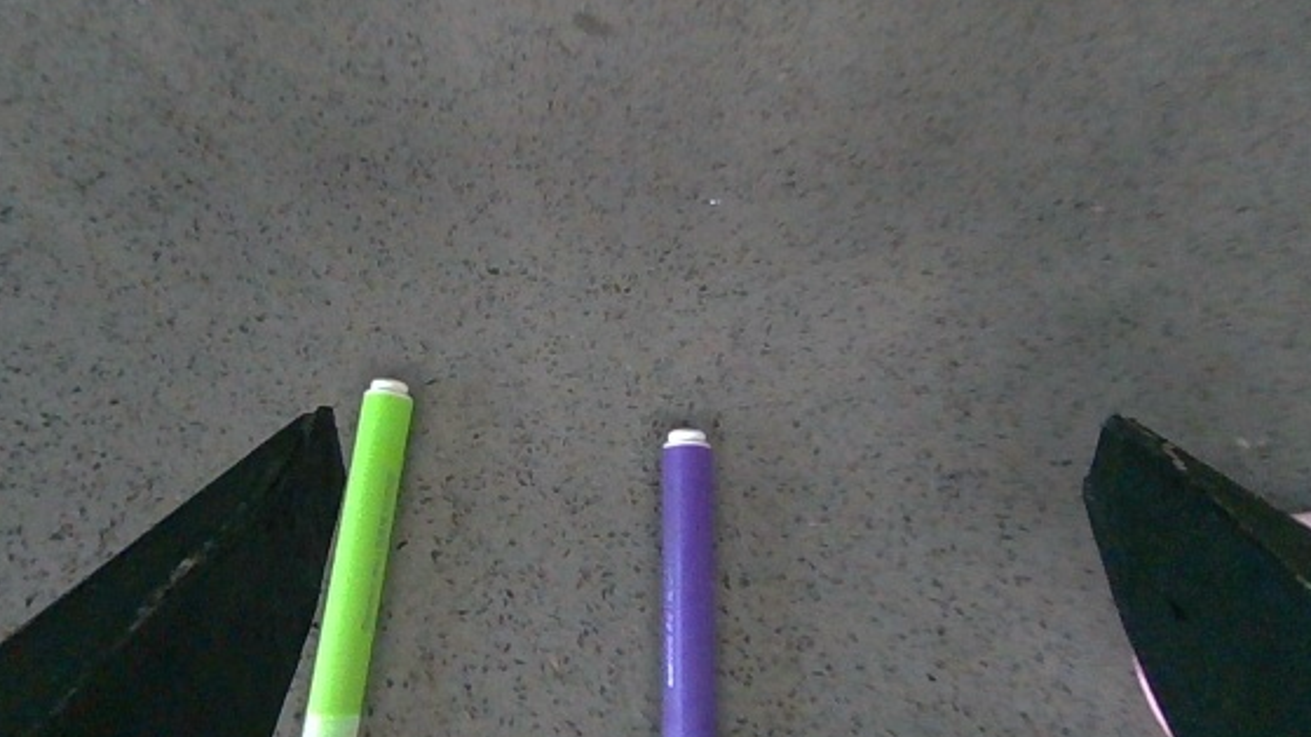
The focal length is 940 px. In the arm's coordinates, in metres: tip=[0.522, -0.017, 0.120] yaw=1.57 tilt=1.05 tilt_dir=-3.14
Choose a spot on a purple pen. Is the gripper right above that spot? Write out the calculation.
Purple pen: at (685, 599)
Where the gripper would land: (636, 670)
Error right in the image ≈ 0.014 m
Error up in the image ≈ 0.019 m
Image right, in the arm's axes = (cos(yaw), sin(yaw)) = (cos(1.57), sin(1.57)) = (0.001, 1.000)
Image up, in the arm's axes = (-sin(yaw), cos(yaw)) = (-1.000, 0.001)
Move = error right × image right + error up × image up = 0.014 × (0.001, 1.000) + 0.019 × (-1.000, 0.001) = (-0.019, 0.014) m
Goal = tip + move = (0.522, -0.017) + (-0.019, 0.014) = (0.503, -0.003) m
Length of the move = √((-0.019)² + 0.014²) = 0.024 m
Lined up (within 0.02 m)? 0.024 ≥ 0.02, so no
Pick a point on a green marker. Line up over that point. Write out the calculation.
Green marker: at (357, 583)
Where the gripper would land: (636, 670)
Error right in the image ≈ -0.084 m
Error up in the image ≈ 0.021 m
Image right, in the arm's axes = (cos(yaw), sin(yaw)) = (cos(1.57), sin(1.57)) = (0.001, 1.000)
Image up, in the arm's axes = (-sin(yaw), cos(yaw)) = (-1.000, 0.001)
Move = error right × image right + error up × image up = -0.084 × (0.001, 1.000) + 0.021 × (-1.000, 0.001) = (-0.021, -0.084) m
Goal = tip + move = (0.522, -0.017) + (-0.021, -0.084) = (0.501, -0.101) m
Length of the move = √((-0.021)² + (-0.084)²) = 0.087 m
Lined up to begin with (within 0.02 m)? 0.087 ≥ 0.02, so no
